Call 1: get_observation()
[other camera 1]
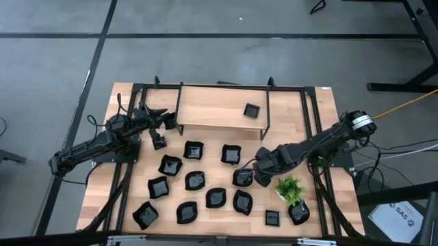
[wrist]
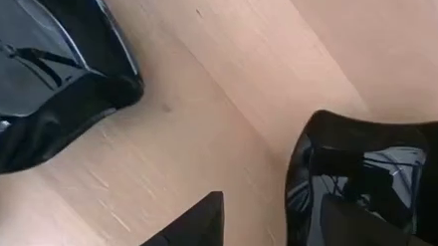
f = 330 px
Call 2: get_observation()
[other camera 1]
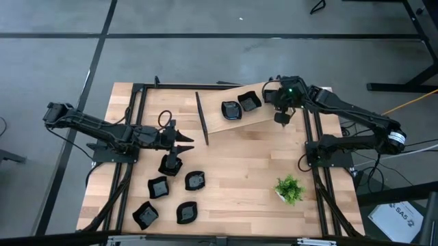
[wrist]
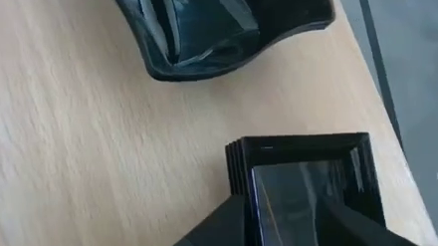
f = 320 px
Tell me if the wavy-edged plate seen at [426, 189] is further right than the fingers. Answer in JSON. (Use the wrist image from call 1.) {"result": true}
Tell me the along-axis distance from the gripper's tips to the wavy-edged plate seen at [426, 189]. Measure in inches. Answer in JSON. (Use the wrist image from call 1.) {"result_in": 0.6}
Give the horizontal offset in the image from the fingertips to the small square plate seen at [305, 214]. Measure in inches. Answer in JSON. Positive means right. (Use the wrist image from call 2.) {"right_in": 0.5}
